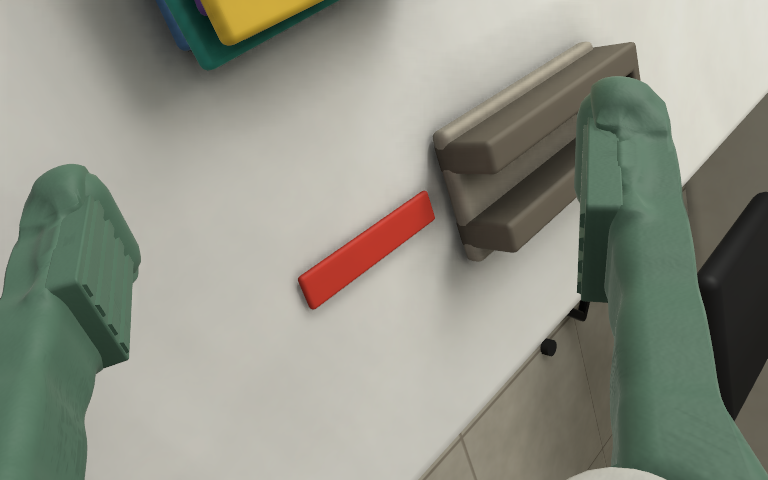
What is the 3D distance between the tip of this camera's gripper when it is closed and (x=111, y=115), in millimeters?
118

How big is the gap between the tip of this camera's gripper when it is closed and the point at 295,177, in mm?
133

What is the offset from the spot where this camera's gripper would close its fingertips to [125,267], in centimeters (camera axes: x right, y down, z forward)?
(-4.8, 2.0, -0.3)

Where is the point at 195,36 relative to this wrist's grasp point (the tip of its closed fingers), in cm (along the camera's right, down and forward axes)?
(-5.5, -5.5, 6.8)

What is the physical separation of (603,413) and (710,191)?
3.250 ft

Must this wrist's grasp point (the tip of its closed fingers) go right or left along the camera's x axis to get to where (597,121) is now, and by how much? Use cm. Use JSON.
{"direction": "right", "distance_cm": 4.9}

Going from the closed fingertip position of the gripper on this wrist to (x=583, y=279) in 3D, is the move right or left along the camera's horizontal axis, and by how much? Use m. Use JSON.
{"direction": "right", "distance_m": 0.044}

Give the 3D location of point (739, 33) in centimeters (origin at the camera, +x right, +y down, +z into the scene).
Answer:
(36.0, -20.9, 60.6)

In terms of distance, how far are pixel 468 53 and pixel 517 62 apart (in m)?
0.05

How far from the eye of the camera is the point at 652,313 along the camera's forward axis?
77 millimetres

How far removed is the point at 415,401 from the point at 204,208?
165 mm

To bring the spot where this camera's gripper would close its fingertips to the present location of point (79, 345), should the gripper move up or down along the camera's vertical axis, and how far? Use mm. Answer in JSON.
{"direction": "down", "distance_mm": 33}

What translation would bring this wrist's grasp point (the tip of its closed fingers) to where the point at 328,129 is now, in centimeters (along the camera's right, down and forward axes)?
(-1.6, -3.6, 13.8)

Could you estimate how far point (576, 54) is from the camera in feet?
1.26

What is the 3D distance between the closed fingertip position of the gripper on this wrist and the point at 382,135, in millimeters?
165

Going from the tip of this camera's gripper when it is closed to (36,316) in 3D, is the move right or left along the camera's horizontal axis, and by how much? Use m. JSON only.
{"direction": "left", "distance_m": 0.048}

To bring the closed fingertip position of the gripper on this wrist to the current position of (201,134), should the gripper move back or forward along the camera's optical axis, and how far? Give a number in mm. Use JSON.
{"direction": "forward", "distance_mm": 98}

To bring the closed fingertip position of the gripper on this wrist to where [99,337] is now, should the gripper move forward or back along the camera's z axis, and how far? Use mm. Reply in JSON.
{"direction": "back", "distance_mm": 25}

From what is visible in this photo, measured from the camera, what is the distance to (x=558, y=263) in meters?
0.42

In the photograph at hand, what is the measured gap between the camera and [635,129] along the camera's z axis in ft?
0.36
